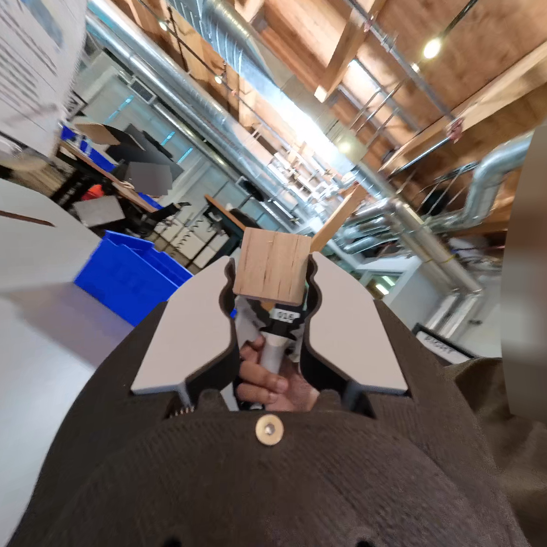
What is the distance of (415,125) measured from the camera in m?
2.628

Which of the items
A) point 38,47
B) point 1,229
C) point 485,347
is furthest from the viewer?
point 485,347

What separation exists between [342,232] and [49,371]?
454.0 cm

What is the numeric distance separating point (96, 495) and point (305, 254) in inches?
4.55

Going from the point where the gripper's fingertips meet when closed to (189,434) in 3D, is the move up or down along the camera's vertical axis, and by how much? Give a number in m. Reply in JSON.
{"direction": "down", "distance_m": 0.044}

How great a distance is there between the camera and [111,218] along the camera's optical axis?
2.809 metres

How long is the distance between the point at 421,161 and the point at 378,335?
378.2cm

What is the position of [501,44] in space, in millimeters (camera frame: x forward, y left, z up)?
(1747, -1738, 1745)

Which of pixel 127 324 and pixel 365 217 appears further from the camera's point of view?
pixel 365 217

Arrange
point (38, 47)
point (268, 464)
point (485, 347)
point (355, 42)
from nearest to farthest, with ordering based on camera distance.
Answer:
1. point (268, 464)
2. point (38, 47)
3. point (355, 42)
4. point (485, 347)

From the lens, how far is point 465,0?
1693mm

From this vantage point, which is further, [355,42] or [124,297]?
[355,42]

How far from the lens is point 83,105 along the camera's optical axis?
8.871 feet

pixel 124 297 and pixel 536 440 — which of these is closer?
pixel 536 440

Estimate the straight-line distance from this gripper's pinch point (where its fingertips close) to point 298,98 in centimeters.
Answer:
301.2

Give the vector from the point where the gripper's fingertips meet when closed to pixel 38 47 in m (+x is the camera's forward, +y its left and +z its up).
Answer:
(0.090, 0.238, 0.221)

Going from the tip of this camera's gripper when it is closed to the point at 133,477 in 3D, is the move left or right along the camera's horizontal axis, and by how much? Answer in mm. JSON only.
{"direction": "left", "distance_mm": 25}

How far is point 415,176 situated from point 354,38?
1891 mm

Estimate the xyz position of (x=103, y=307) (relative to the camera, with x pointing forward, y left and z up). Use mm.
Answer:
(384, 284, -56)

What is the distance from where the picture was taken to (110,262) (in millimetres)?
379

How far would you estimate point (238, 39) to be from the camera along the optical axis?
7.642 ft

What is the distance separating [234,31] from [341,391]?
336.2 centimetres

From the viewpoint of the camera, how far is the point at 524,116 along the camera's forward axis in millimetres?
1997

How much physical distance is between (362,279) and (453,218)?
1.986 m

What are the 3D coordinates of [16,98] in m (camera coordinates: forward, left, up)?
(0.226, 0.254, 0.172)

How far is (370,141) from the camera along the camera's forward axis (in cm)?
267.8

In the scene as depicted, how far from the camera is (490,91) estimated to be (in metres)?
1.794
